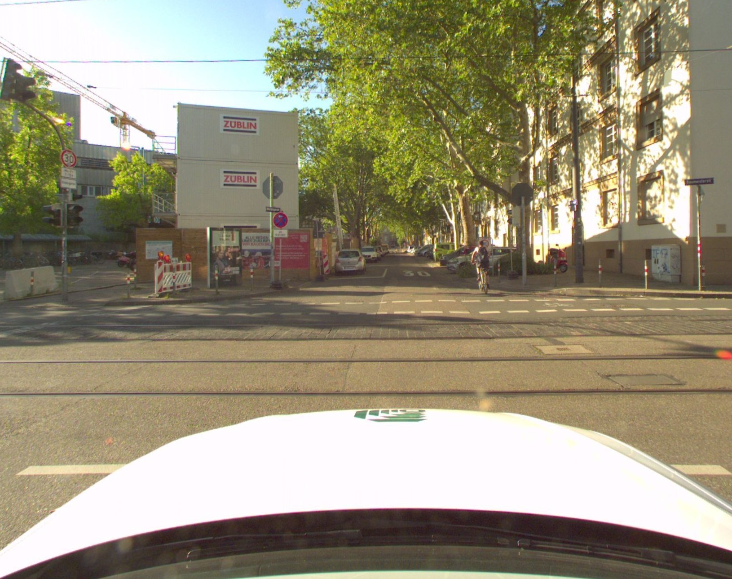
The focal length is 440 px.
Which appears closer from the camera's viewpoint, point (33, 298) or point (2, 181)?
point (33, 298)

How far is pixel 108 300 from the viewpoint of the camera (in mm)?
15019

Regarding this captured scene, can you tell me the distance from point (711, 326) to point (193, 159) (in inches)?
859

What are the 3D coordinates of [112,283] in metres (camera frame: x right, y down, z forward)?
(-11.59, -0.35, 20.59)

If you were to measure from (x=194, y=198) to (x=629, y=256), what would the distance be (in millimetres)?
20868

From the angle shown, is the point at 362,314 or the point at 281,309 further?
the point at 281,309

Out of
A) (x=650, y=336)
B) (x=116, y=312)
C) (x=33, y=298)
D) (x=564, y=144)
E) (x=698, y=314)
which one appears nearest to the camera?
(x=650, y=336)

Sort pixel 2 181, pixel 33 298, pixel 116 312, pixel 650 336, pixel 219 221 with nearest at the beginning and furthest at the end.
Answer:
1. pixel 650 336
2. pixel 116 312
3. pixel 33 298
4. pixel 219 221
5. pixel 2 181

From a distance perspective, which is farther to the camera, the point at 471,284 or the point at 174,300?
the point at 471,284

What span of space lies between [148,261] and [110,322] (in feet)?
38.6

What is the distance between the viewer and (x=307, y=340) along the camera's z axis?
795cm

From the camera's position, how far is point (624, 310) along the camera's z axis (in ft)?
33.0

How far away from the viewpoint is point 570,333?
7.81 metres

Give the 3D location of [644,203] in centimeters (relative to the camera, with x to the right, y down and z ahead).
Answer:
(1170, -356, 1754)

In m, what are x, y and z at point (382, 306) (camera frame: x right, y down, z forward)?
(0.46, 0.43, 11.88)

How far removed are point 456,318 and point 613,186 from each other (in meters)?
15.1

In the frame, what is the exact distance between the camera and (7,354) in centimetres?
724

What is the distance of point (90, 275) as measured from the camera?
2617 cm

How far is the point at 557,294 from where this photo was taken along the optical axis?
13895 mm

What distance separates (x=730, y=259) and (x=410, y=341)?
1390 cm

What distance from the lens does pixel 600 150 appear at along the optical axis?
20.8m

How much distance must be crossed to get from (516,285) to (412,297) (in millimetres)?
5406

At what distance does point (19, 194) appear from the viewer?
33.3 m
